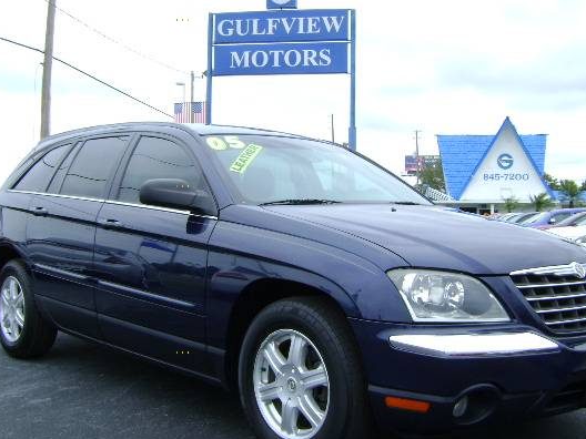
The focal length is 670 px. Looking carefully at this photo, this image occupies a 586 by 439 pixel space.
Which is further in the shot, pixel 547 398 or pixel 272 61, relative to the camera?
pixel 272 61

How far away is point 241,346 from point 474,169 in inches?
1820

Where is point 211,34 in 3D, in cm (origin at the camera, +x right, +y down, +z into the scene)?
(-198, -448, 1634)

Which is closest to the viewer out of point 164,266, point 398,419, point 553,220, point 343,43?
point 398,419

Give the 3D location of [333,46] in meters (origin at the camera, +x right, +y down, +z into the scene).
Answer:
(0.94, -4.03, 15.58)

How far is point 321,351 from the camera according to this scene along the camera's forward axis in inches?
113

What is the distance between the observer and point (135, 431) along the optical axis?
11.7 feet

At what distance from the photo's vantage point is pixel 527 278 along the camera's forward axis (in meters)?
2.83

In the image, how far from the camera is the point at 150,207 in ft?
12.7

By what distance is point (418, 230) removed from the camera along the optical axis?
10.2 feet

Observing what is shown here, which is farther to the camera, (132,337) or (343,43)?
(343,43)

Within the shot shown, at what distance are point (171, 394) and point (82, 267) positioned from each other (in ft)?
3.21

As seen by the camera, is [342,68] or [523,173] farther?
[523,173]

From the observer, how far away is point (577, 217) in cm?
1752

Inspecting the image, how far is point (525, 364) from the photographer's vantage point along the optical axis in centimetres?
262

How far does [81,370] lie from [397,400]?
2.93 meters

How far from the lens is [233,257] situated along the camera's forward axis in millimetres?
3287

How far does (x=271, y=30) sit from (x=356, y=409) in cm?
1403

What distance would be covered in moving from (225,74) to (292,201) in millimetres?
13234

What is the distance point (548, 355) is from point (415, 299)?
1.89ft

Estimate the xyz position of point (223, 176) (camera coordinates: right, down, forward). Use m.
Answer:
(-0.38, -0.23, 3.66)

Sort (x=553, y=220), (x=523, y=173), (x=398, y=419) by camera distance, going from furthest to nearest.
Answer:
(x=523, y=173)
(x=553, y=220)
(x=398, y=419)

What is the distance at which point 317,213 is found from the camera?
3.33 m
